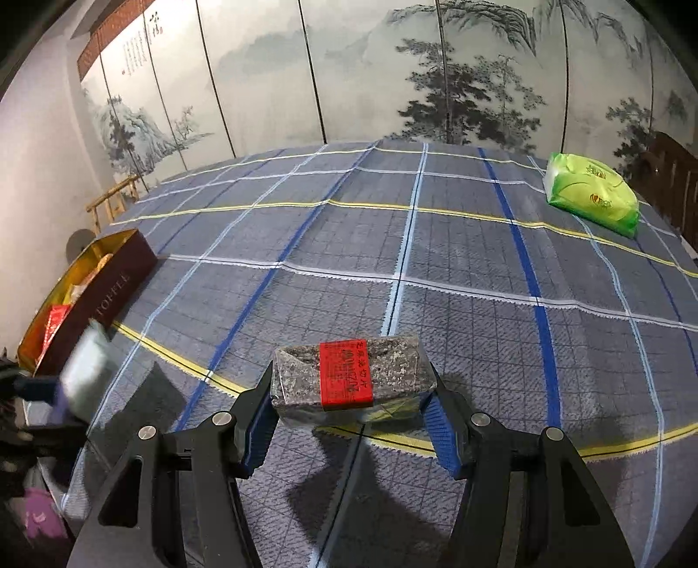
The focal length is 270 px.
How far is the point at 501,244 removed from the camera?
8.03 inches

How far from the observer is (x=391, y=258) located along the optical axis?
8.22 inches

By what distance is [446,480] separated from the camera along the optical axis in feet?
0.315

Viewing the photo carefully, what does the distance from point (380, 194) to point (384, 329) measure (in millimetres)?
188

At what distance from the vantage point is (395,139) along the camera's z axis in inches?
34.98

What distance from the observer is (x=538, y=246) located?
7.74 inches

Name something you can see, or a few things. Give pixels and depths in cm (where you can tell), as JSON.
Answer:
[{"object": "green tissue pack", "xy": [593, 195]}, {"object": "red label", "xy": [349, 376], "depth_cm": 9.3}, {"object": "painted folding screen", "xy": [393, 79], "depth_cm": 71.1}]

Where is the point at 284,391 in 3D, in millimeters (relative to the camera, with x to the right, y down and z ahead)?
(-23, 34, 89)

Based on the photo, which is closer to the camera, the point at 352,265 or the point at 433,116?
the point at 352,265

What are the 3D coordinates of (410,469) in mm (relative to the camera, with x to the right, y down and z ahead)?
(28, 80, 104)

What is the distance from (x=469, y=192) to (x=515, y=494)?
29.5 centimetres

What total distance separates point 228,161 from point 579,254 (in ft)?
2.425

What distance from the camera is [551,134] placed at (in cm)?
66.4

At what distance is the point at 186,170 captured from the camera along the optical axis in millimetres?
1302

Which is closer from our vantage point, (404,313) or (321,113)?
(404,313)

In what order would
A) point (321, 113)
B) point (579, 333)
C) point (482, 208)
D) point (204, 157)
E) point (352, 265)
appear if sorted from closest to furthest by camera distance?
1. point (579, 333)
2. point (352, 265)
3. point (482, 208)
4. point (321, 113)
5. point (204, 157)

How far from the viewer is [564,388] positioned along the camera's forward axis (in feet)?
0.364

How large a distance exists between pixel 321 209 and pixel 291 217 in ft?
0.112
